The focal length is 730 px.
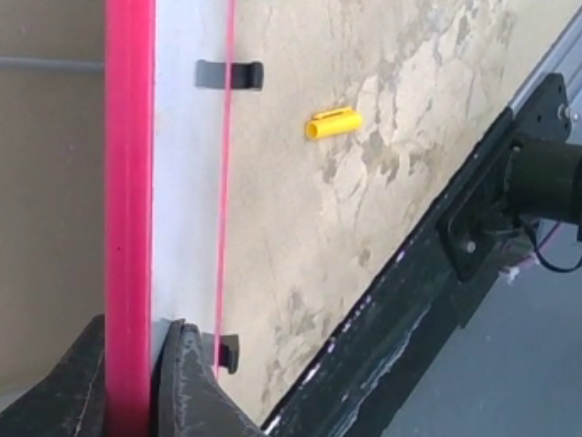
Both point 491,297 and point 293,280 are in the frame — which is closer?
point 293,280

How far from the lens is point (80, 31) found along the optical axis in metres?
0.317

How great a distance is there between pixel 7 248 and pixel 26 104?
2.55 inches

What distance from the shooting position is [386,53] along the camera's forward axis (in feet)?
1.621

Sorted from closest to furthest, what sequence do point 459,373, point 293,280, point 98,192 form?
point 98,192, point 293,280, point 459,373

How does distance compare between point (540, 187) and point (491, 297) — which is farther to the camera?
point (491, 297)

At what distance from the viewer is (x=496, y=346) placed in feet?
2.299

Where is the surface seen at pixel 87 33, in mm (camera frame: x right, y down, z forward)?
(-93, -84, 320)

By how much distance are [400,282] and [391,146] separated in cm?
10.5

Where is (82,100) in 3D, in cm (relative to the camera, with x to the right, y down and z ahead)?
(-9.7, -5.4, 32.5)

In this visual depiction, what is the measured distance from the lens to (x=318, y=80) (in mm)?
448

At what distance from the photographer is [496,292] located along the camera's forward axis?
67.7cm

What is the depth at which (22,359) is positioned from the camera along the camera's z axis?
0.328 metres

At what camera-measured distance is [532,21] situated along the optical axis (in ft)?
2.085

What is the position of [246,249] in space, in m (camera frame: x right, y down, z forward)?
(-0.028, 0.018, 0.430)

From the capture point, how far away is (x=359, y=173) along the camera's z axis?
0.499m

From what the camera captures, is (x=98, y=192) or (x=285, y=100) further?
(x=285, y=100)

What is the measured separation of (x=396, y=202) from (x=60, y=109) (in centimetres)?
28.9

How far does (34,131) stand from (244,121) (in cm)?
13.1

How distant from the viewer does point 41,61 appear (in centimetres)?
30.2

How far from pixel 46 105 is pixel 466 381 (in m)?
0.485

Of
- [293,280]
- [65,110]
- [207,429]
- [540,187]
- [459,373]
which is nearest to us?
[207,429]

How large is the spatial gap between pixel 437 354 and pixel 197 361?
1.725ft
